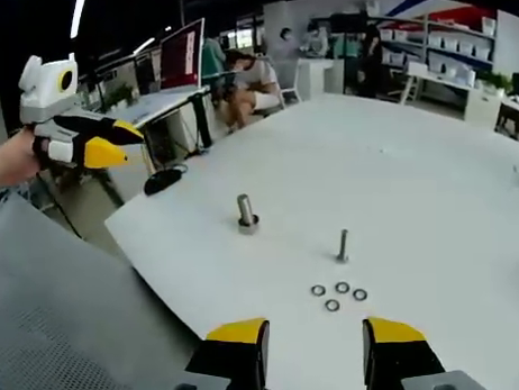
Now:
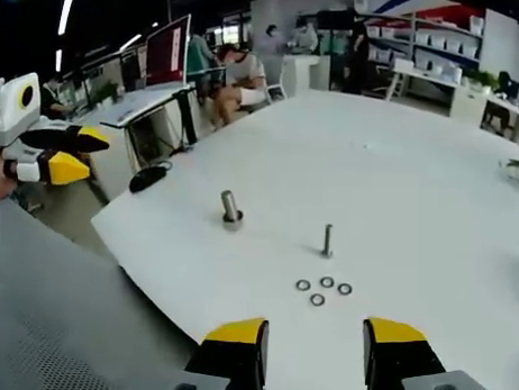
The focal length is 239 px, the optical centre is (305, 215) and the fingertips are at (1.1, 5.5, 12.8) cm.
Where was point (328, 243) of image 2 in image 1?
[344, 248]
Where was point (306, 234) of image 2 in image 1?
[321, 239]
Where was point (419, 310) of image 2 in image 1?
[432, 317]
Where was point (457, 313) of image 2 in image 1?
[469, 320]
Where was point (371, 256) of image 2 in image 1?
[386, 262]
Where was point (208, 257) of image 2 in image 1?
[223, 261]
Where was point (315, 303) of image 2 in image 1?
[329, 309]
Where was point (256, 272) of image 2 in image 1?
[271, 277]
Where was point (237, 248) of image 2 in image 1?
[252, 253]
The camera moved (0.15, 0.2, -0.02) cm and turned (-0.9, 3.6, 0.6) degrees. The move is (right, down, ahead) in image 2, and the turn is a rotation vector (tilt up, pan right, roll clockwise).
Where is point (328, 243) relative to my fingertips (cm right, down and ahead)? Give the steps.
Same point in image 1: (344, 248)
Lens distortion: small
Corrected for the turn = (344, 248) rotated by (0.9, -3.6, -0.6) degrees = (329, 244)
Shift in x = 329 - 328 = 1 px, too small to triangulate
Depth ~ 32.1 cm
Right of the camera = (x - centre x) * depth / focal length = (328 - 305) * 32.1 / 239 = 3.1 cm
Down from the camera = (y - centre y) * depth / focal length = (243 - 215) * 32.1 / 239 = 3.8 cm
Offset = (right, down, depth) - fingertips = (3.1, 3.8, 32.1) - (1.1, 5.5, 12.8) = (2.0, -1.7, 19.3) cm
Between the fingers? no
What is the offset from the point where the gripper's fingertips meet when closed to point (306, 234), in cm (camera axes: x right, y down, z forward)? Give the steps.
Same point in image 1: (321, 239)
Lens distortion: small
Corrected for the turn = (321, 239) rotated by (0.9, -3.6, -0.6) degrees = (306, 235)
Shift in y = 235 - 234 = 1 px, too small to triangulate
Depth ~ 37.2 cm
Right of the camera = (x - centre x) * depth / focal length = (306 - 305) * 37.2 / 239 = 0.2 cm
Down from the camera = (y - centre y) * depth / focal length = (234 - 215) * 37.2 / 239 = 3.0 cm
Offset = (right, down, depth) - fingertips = (0.2, 3.0, 37.2) - (1.1, 5.5, 12.8) = (-0.9, -2.5, 24.4) cm
Between the fingers? no
